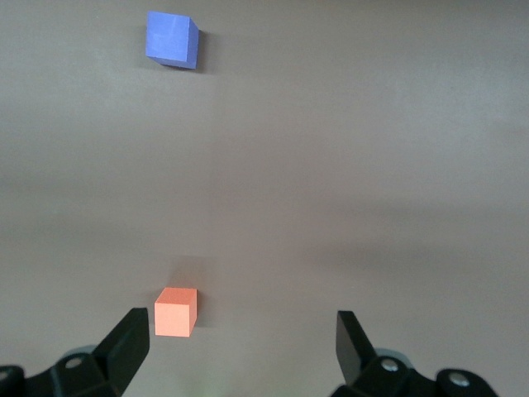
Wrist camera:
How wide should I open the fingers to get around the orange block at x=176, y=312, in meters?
About 0.076 m, judging by the image.
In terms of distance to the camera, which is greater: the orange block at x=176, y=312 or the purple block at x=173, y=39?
the orange block
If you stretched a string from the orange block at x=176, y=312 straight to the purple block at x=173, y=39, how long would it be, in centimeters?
Around 43.3 cm.
